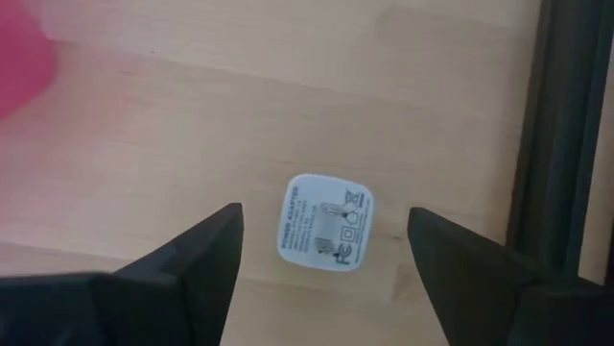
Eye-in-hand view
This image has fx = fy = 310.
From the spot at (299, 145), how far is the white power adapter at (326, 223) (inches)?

It's about 1.6 inches.

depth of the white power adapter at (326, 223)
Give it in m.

It's roughly 0.133 meters from the lens.

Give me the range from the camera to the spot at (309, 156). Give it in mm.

Roughly 149 millimeters from the viewpoint.

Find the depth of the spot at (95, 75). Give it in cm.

About 14.6 centimeters.

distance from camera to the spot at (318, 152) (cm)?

15.0 centimeters.

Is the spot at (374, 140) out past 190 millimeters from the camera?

no

